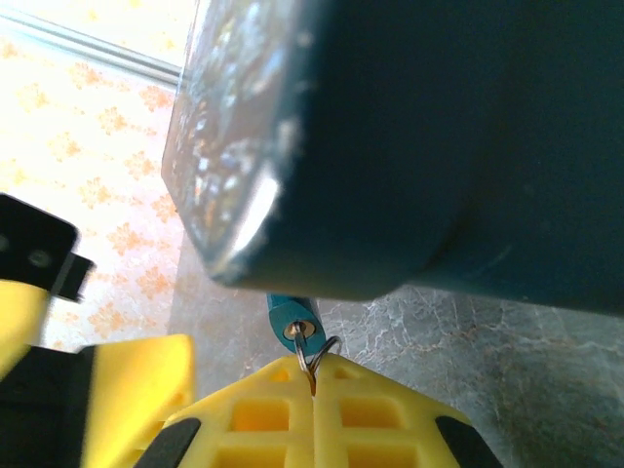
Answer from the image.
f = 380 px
The segment joining the key @ (312, 375) and the spot at pixel (129, 368) has a length of ten centimetres.
The spot at pixel (5, 354) and the spot at pixel (136, 354) are six centimetres apart.
From the viewpoint of this photo, the key @ (312, 375) is eight centimetres away.
Going straight from the spot at pixel (149, 82) to the spot at pixel (370, 436) covers eighty-three centimetres.
